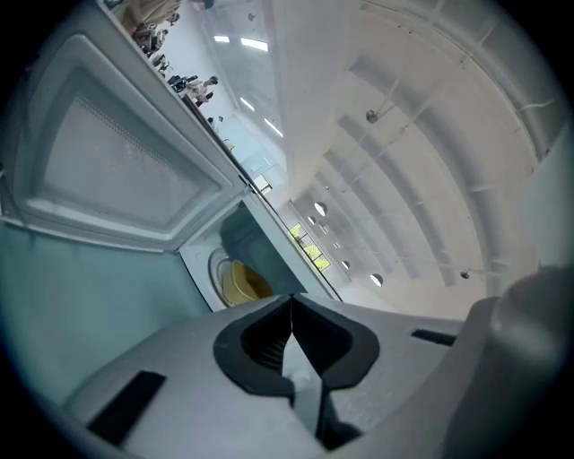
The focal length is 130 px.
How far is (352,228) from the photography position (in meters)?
5.827

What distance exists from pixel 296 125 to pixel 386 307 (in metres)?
6.936

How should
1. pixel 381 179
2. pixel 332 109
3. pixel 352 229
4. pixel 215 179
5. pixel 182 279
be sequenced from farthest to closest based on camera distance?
1. pixel 352 229
2. pixel 381 179
3. pixel 332 109
4. pixel 182 279
5. pixel 215 179

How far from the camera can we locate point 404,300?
12.621 feet

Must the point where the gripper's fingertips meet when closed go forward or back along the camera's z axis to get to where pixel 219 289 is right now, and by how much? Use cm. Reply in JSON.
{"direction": "forward", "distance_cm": 17.6}

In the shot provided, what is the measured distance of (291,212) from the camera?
697.2 cm

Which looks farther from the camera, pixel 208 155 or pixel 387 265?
pixel 387 265

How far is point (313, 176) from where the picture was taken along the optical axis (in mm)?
5553

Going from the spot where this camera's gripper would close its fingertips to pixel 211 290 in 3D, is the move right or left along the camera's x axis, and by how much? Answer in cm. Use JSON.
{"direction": "left", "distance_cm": 18.0}

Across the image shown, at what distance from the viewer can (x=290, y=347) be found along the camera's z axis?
0.733 ft

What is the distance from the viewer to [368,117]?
4.833 feet

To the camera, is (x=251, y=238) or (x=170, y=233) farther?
(x=251, y=238)

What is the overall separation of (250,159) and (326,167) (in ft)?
9.984

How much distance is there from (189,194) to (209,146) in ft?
0.313

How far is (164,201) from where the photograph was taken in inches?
6.81

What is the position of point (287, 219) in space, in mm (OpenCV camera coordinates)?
(-47, -473, 6901)

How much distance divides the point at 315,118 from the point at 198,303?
3.523 metres

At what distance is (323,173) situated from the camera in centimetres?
518.7

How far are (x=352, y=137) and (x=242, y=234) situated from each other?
376.7 cm

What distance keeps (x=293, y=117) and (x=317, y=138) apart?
131.8cm

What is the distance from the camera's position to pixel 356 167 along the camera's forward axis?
11.890 ft

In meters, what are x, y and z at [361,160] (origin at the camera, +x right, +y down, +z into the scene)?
(2.040, -1.879, 3.271)

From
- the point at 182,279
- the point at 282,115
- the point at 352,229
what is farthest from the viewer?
the point at 352,229

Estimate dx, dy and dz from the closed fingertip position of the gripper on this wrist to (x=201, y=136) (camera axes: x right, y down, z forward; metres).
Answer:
(-0.114, -0.166, 0.020)

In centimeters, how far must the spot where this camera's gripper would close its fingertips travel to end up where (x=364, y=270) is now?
733.9

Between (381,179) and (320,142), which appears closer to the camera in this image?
(381,179)

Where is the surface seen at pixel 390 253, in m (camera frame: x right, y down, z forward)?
(3.998, 0.976, 4.534)
